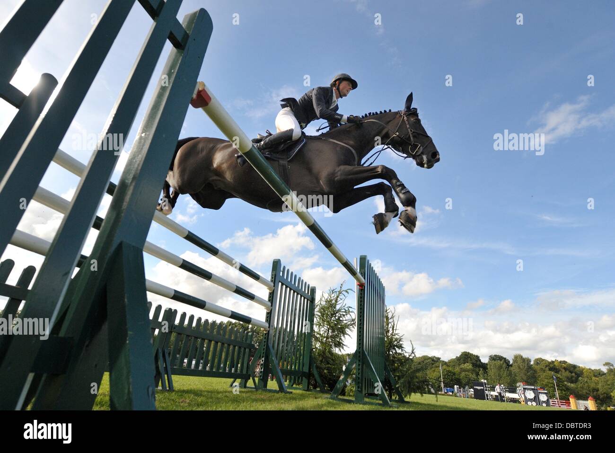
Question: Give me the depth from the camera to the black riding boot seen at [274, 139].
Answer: 3.54 m

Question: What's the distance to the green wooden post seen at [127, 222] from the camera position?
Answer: 1.48 m

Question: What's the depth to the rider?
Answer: 4.13 m

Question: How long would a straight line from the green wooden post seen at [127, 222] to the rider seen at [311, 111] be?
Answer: 2.98 m

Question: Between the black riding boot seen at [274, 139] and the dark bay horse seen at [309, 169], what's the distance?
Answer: 0.43 m

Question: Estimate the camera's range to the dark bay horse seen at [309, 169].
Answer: 3.73 m

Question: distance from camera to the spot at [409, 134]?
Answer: 4.09 m

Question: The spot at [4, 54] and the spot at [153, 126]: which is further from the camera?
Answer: The spot at [153, 126]

